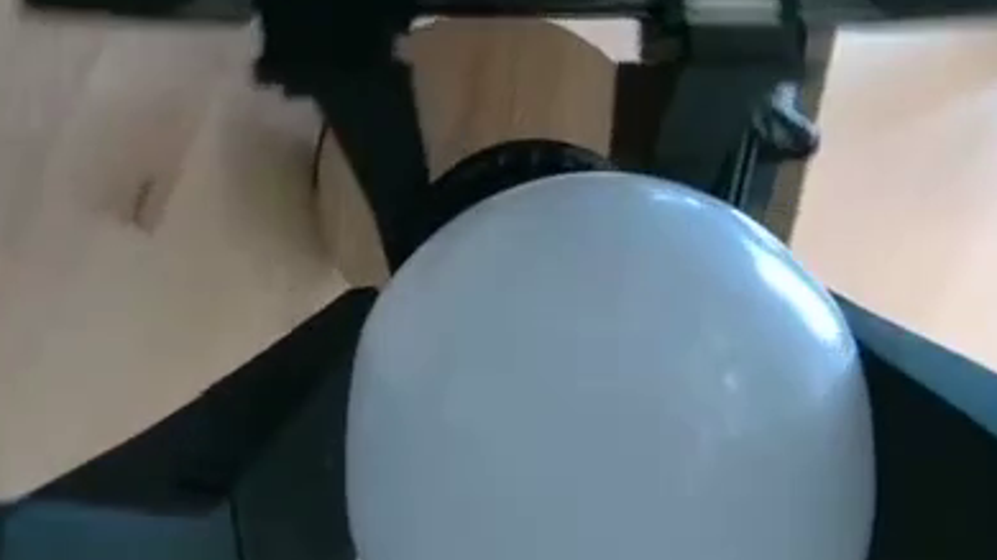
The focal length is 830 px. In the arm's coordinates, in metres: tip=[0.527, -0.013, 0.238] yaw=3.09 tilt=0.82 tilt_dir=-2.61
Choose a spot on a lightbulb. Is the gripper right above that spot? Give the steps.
Lightbulb: pixel (604, 395)
Where the gripper would land: (82, 261)
Error right in the picture ≈ -0.025 m, after correcting for the viewing angle (in raw pixels, the point is right of the landing spot)
Error up in the picture ≈ -0.003 m
Picture right, in the arm's axes = (cos(yaw), sin(yaw)) = (cos(3.09), sin(3.09)) = (-0.999, 0.052)
Picture up, in the arm's axes = (-sin(yaw), cos(yaw)) = (-0.052, -0.999)
Move = error right · picture right + error up · picture up = -0.025 · (-0.999, 0.052) + (-0.003) · (-0.052, -0.999) = (0.025, 0.002) m
New position = tip + move = (0.527, -0.013) + (0.025, 0.002) = (0.552, -0.011) m
Length of the move = √(0.025² + 0.002²) = 0.025 m
Lined up (within 0.02 m)? 0.025 ≥ 0.02, so no
